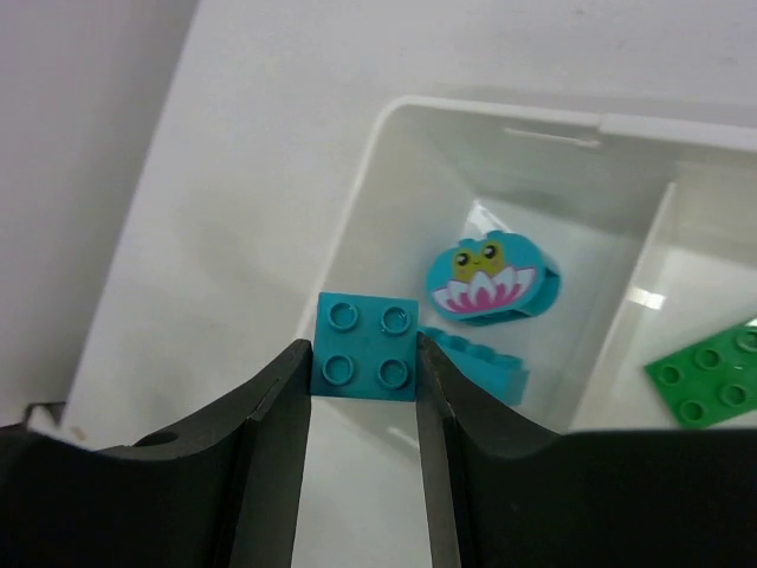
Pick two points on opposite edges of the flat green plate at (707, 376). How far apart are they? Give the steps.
Actual size ≈ 3.1 cm
Edge pixels: (698, 343), (730, 416)
Size in pixels = √((730 − 698)² + (416 − 343)²) = 80 px
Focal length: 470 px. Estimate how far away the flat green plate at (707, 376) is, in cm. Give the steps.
Depth = focal length × actual size / size in pixels = 470 × 3.1 / 80 = 18.2 cm
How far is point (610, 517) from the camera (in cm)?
3.0
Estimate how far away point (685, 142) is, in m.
0.138
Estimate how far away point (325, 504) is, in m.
0.306
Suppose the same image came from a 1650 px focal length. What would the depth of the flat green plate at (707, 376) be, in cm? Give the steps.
Depth = focal length × actual size / size in pixels = 1650 × 3.1 / 80 = 63.9 cm
